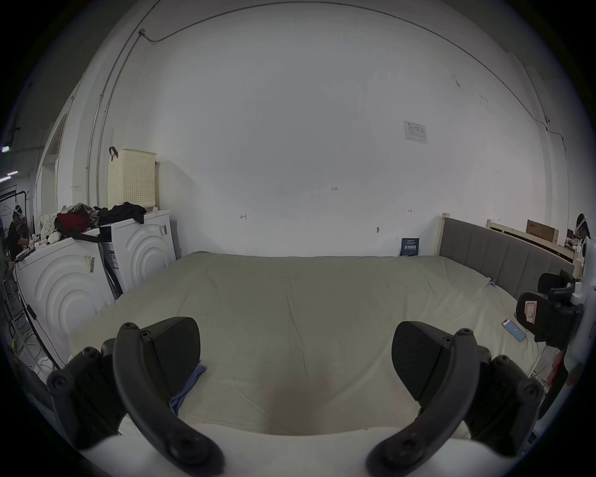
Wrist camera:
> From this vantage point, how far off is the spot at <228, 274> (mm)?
around 873 mm
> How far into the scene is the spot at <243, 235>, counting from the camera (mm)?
around 1243 mm
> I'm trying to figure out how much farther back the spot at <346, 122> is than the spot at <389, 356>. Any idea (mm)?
around 650 mm
